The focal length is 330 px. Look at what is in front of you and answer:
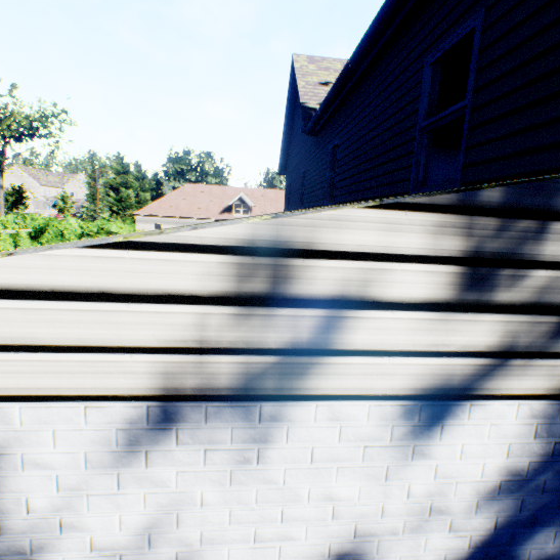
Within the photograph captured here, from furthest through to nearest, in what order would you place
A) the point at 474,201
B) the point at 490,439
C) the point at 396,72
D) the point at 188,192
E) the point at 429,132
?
the point at 188,192
the point at 396,72
the point at 429,132
the point at 490,439
the point at 474,201

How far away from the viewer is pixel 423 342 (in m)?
1.11

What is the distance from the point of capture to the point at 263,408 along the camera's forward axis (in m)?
1.11

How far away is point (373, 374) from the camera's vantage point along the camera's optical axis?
1116 mm

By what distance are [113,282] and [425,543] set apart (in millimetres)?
1490

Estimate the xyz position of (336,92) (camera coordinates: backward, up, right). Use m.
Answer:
(-6.73, 3.92, 1.18)

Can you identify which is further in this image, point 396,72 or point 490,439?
point 396,72

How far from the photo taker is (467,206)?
1.03 meters

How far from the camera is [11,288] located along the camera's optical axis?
0.97 m

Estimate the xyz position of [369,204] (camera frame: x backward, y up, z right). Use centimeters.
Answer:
(-101, 24, 28)

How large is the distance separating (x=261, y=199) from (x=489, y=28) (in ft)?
139

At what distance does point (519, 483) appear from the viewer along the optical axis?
1258 millimetres

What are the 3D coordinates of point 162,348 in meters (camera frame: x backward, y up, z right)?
(-1.04, -0.21, -0.37)

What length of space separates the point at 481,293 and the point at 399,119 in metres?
4.22

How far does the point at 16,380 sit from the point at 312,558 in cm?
120

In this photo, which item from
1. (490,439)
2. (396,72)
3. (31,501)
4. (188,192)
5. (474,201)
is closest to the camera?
(474,201)

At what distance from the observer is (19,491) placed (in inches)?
43.0

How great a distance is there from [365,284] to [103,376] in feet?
2.87

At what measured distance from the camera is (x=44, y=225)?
979 inches

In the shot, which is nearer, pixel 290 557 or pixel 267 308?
pixel 267 308

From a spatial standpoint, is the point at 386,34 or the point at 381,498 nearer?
the point at 381,498

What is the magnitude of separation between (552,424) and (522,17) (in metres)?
2.94

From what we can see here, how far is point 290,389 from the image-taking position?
3.61 ft
